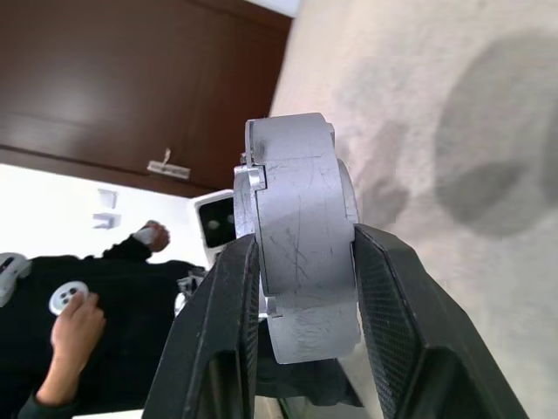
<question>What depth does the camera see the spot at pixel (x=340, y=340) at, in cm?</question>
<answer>11.0 centimetres from the camera.</answer>
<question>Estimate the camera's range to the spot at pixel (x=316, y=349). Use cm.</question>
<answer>11.1 centimetres, roughly.</answer>
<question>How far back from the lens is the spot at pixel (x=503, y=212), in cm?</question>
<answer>The camera is 18.2 centimetres from the spot at pixel (x=503, y=212).</answer>
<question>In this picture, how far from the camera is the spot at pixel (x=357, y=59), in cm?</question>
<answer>Somewhere near 37.3 centimetres.</answer>
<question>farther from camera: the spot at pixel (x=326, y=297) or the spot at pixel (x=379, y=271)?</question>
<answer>The spot at pixel (x=326, y=297) lies farther out.</answer>
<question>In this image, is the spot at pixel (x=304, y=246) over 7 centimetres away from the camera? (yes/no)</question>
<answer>Yes</answer>
